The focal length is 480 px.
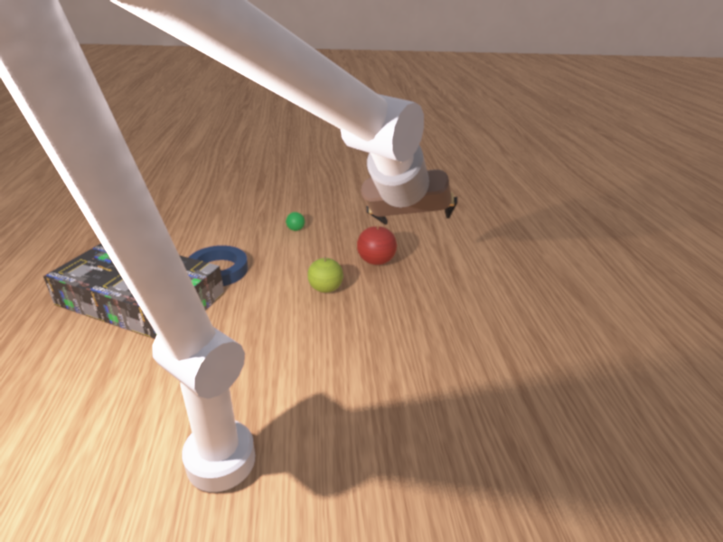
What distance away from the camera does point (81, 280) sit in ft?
2.569

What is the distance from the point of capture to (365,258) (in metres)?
0.941

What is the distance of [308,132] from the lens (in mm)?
1669

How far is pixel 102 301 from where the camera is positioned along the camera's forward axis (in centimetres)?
76.2

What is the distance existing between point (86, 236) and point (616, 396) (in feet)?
3.424

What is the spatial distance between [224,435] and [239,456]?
0.040 metres

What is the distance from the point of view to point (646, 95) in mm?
2338

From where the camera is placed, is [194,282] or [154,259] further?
[194,282]

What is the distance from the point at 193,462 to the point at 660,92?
2743mm

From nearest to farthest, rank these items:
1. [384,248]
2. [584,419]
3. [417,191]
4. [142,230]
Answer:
1. [142,230]
2. [417,191]
3. [584,419]
4. [384,248]

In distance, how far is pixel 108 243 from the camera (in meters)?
0.355

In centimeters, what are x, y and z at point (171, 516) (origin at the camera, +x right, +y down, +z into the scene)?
(-20.9, 26.9, 52.6)

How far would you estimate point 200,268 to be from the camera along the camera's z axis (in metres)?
0.824

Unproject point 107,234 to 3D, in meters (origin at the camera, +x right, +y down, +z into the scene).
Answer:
(-0.185, -0.027, 0.349)

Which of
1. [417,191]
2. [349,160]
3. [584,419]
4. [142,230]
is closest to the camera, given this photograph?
[142,230]

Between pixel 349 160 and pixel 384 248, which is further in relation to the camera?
pixel 349 160

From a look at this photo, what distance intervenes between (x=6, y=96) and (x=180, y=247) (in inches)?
60.44

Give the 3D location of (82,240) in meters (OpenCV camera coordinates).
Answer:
(-0.585, -0.064, 1.007)

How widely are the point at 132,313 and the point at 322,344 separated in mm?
300

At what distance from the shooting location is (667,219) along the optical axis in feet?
3.916

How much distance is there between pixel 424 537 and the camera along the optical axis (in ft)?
1.694

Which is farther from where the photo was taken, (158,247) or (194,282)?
(194,282)

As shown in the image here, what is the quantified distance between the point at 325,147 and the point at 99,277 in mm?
912
